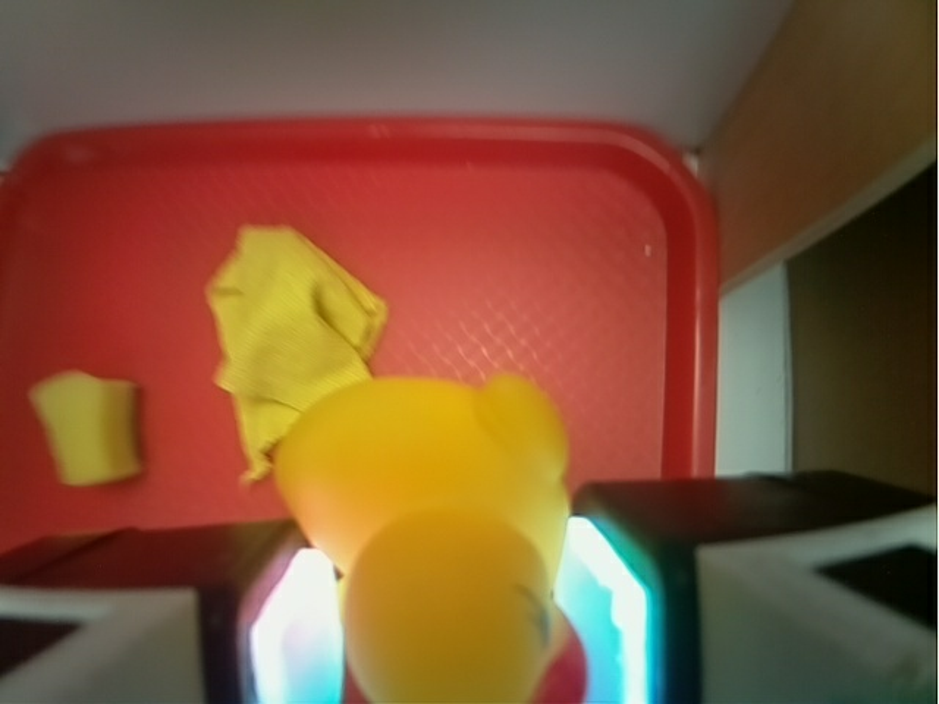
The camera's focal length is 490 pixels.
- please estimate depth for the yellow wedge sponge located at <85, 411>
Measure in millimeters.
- Approximately 214 millimeters
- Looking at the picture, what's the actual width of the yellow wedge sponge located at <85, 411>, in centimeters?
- Approximately 3.9 centimeters
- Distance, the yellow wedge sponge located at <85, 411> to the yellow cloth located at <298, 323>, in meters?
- Approximately 0.114 meters
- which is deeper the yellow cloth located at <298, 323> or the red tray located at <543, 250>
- The red tray
